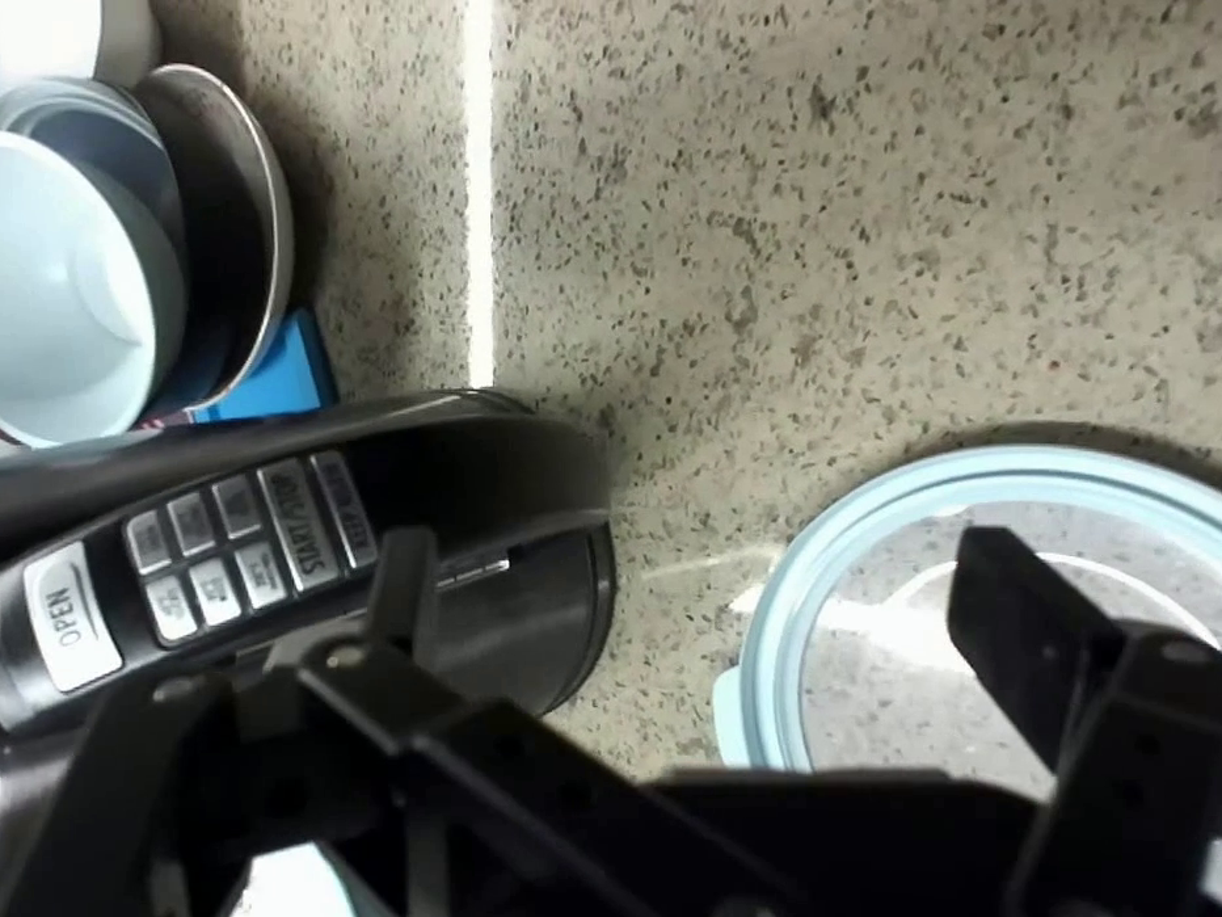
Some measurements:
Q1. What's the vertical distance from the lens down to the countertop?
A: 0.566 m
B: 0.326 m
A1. B

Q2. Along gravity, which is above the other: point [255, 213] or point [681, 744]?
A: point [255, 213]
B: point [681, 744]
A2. A

